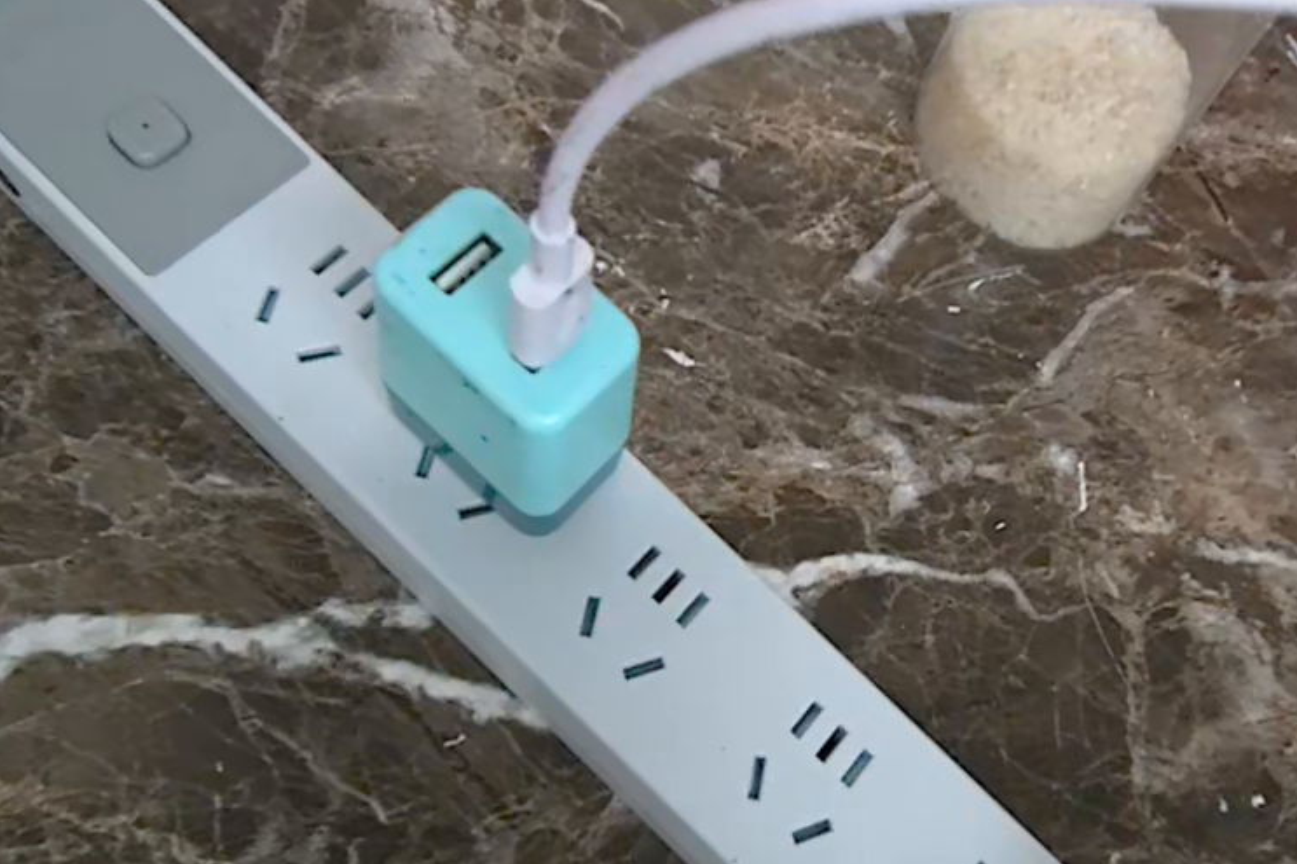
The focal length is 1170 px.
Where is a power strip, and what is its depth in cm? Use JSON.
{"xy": [793, 788], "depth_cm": 21.7}
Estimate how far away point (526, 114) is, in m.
0.289
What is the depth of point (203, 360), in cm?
22.3
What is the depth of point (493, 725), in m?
0.238
